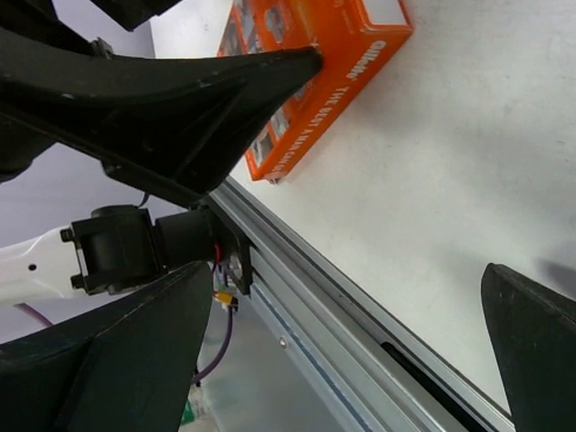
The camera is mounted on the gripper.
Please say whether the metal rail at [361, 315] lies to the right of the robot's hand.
Yes.
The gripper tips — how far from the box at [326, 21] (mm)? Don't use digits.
One hundred five millimetres.
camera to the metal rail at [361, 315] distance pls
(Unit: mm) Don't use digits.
Three hundred seventeen millimetres.
